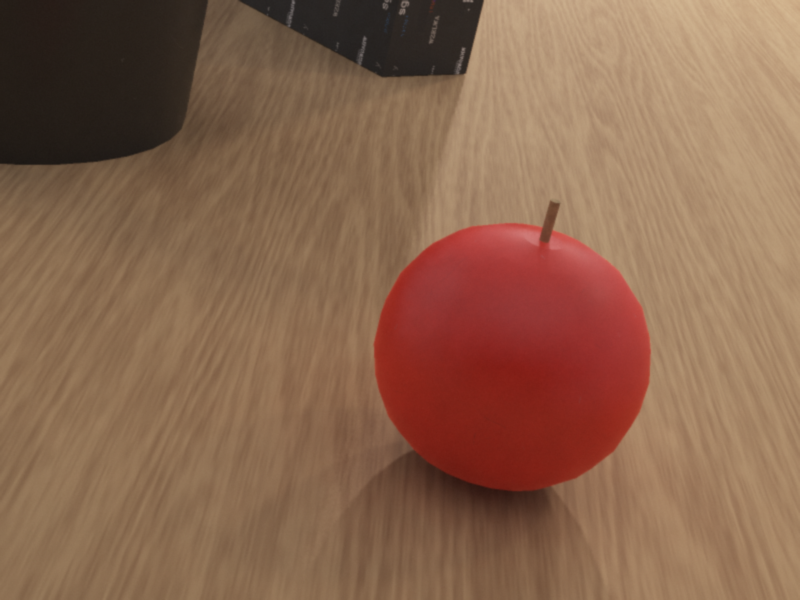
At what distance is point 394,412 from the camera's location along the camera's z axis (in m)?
0.33

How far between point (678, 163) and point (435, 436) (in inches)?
13.60

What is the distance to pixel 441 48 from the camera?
2.203 ft

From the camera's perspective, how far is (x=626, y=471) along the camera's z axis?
36.9cm

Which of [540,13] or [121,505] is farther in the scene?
[540,13]

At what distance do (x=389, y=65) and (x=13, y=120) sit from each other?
23.6 cm

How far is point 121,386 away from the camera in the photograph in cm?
35.1

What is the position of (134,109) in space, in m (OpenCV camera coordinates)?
(-0.091, -0.065, 0.485)

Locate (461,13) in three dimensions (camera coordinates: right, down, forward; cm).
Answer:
(2.9, -13.6, 67.0)

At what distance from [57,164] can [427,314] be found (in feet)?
0.65

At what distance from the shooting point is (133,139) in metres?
0.49

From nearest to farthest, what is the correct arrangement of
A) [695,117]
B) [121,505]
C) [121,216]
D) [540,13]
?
[121,505], [121,216], [695,117], [540,13]

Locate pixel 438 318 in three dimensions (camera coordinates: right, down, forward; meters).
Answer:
(0.009, 0.004, 0.318)

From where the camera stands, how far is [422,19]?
2.146 ft

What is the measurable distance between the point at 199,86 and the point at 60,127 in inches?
4.88

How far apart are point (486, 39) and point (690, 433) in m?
0.41

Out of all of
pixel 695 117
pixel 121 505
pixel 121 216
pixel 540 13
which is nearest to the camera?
pixel 121 505

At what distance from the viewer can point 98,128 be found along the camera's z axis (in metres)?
0.48

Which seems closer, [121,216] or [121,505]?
[121,505]

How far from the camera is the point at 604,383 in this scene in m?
0.32

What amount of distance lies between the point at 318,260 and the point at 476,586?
16.5 centimetres

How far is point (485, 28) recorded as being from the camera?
791 millimetres

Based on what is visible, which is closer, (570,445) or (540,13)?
(570,445)
